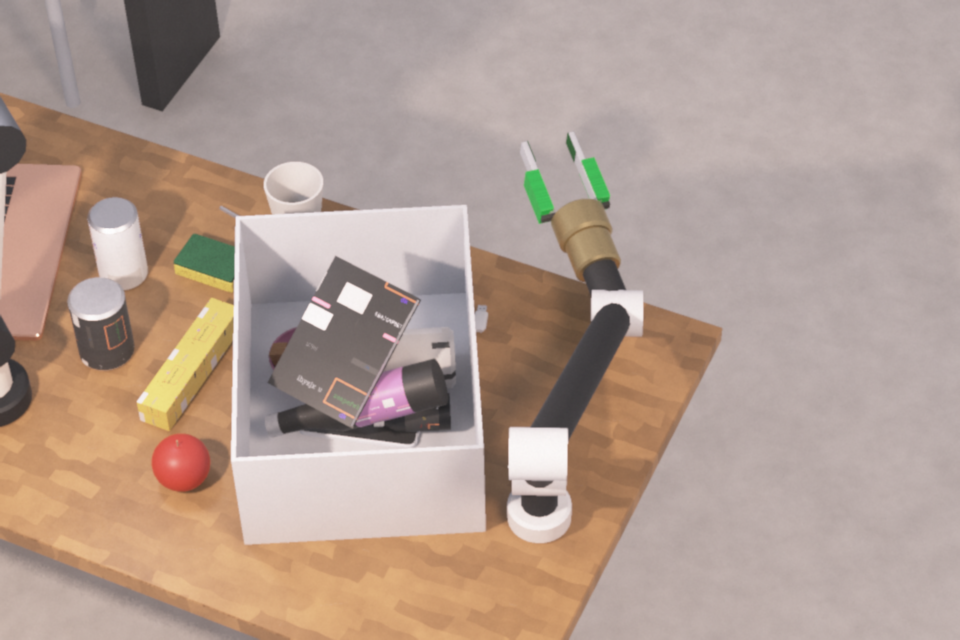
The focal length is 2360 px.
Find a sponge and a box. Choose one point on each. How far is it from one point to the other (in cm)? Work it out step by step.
Sponge: pixel (207, 262), depth ≈ 320.2 cm
Box: pixel (188, 366), depth ≈ 306.5 cm
Offset across the image ≈ 13.9 cm
Depth offset = 320.2 - 306.5 = 13.7 cm
Total distance = √(offset across the image² + depth offset²) = √(13.9² + 13.7²) = 19.5 cm
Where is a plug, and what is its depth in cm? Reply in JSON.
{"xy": [481, 318], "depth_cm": 315.2}
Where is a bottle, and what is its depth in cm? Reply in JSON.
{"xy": [381, 404], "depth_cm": 293.9}
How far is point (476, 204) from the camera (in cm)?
430.9
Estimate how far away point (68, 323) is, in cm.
317.0
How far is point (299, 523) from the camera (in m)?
2.90
